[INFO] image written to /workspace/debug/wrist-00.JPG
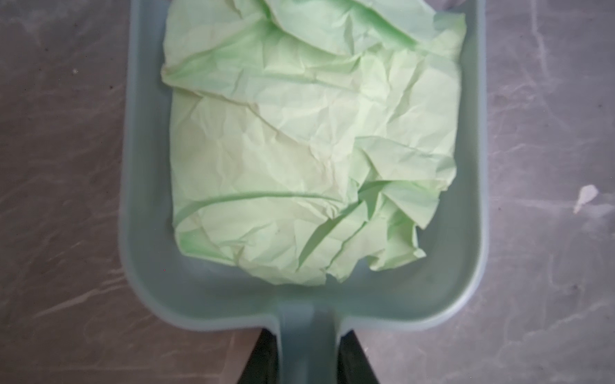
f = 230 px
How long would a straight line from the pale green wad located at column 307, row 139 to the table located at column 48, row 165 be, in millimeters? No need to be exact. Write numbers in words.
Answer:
one hundred fourteen millimetres
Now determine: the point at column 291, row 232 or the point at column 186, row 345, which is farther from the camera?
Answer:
the point at column 186, row 345
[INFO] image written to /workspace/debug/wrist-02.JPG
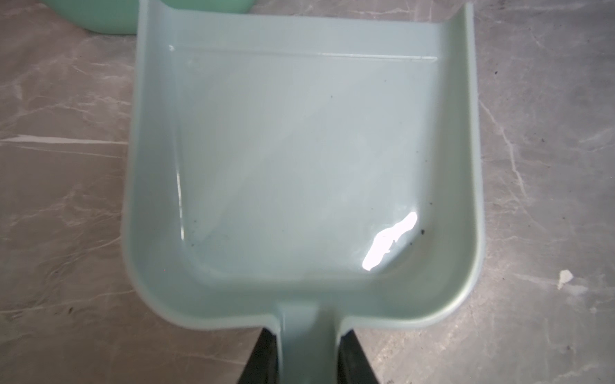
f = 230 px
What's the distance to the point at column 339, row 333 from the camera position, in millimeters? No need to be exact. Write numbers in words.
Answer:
seventy-three millimetres
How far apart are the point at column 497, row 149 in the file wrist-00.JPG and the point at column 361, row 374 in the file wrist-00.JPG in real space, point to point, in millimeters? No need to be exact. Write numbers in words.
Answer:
one hundred millimetres
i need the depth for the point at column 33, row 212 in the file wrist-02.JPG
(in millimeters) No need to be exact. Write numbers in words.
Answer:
one hundred seventy-four millimetres
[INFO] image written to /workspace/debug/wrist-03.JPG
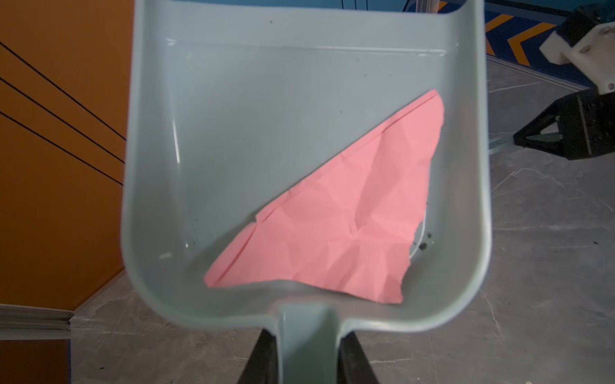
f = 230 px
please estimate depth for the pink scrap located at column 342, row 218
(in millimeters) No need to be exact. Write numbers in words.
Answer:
one hundred one millimetres
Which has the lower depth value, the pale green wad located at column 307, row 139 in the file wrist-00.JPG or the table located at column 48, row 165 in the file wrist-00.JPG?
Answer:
the pale green wad
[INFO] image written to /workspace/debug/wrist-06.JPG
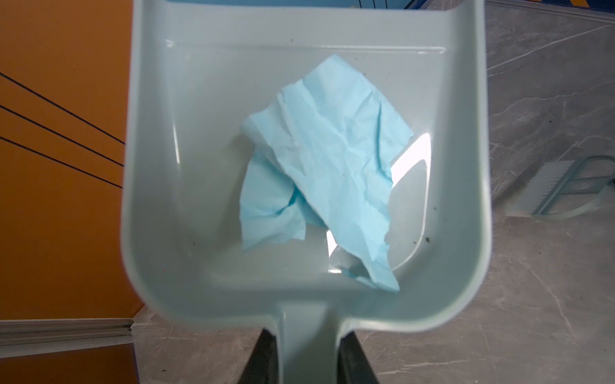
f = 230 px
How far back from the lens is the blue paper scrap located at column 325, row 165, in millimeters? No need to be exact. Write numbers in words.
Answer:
ninety millimetres
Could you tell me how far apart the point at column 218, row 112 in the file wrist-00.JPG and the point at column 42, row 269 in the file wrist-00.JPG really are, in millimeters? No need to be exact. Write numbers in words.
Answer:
one hundred nine millimetres
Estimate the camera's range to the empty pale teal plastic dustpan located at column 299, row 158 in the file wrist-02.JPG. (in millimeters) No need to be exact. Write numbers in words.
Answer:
ninety-eight millimetres
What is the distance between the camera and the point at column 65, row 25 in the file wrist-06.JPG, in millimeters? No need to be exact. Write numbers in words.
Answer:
two hundred eighty-eight millimetres
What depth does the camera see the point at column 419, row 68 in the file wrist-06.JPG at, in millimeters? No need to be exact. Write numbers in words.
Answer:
ninety-eight millimetres
